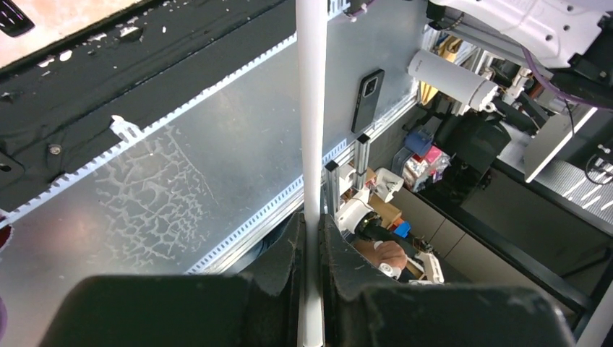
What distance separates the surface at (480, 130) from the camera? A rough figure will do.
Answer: ~3.7 m.
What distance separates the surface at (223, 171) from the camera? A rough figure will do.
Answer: ~0.5 m.
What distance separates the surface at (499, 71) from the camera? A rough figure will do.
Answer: ~1.3 m.
